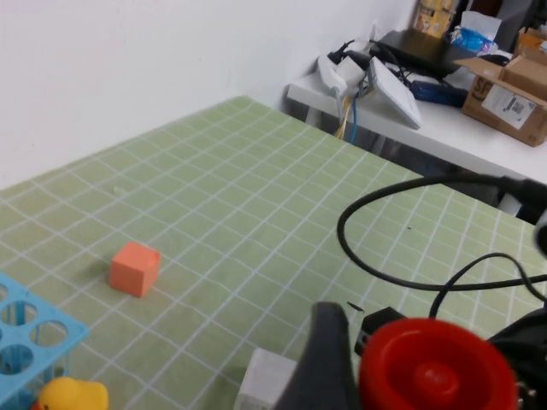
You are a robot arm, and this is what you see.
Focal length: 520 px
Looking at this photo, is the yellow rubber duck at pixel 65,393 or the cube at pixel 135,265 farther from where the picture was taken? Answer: The cube.
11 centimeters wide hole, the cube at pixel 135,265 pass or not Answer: Yes.
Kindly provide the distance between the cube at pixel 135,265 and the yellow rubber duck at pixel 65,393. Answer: 15.2 centimeters.
